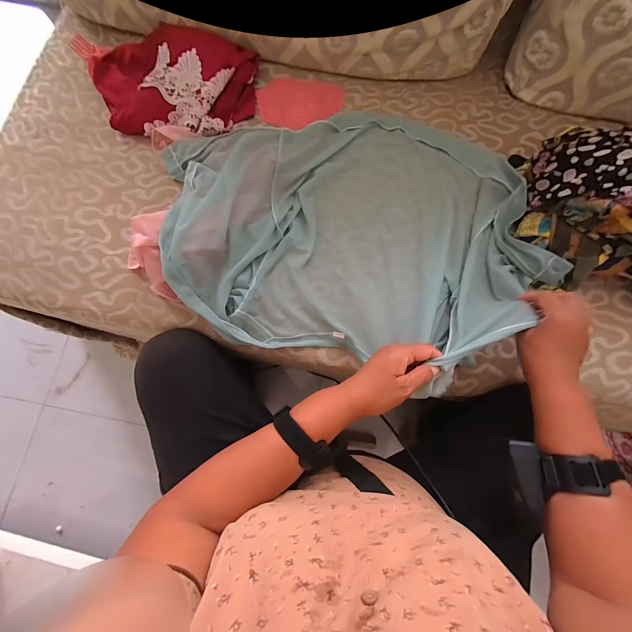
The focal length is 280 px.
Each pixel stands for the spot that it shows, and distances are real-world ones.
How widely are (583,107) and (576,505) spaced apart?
692mm

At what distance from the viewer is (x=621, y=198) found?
384mm

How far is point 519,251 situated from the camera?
486 mm

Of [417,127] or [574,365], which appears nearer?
[574,365]

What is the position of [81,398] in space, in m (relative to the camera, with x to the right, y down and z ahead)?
(-0.822, 0.289, 0.979)

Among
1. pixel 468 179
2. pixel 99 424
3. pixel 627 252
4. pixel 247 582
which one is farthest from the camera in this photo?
pixel 99 424

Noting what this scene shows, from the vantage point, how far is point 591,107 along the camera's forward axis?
53.0 centimetres

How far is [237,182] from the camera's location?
0.45 m

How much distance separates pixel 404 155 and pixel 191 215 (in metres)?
0.40

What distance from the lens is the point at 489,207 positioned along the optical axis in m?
0.51

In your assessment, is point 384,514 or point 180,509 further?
point 384,514

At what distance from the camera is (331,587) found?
0.21 metres

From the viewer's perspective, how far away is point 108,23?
0.57m

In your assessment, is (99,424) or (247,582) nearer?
(247,582)

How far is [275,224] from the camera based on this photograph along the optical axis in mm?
462

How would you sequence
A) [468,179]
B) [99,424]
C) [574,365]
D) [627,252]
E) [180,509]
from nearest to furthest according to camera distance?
[180,509]
[574,365]
[627,252]
[468,179]
[99,424]

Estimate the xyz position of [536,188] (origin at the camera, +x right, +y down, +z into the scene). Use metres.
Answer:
(0.380, -0.219, 0.480)

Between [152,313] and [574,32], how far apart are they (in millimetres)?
856

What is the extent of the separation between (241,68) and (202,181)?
9.78 inches

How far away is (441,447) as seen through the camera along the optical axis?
17.69 inches

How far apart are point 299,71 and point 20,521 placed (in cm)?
148.1

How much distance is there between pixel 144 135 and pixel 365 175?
42.2 cm

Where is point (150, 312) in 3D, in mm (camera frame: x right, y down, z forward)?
(-289, -7, 488)
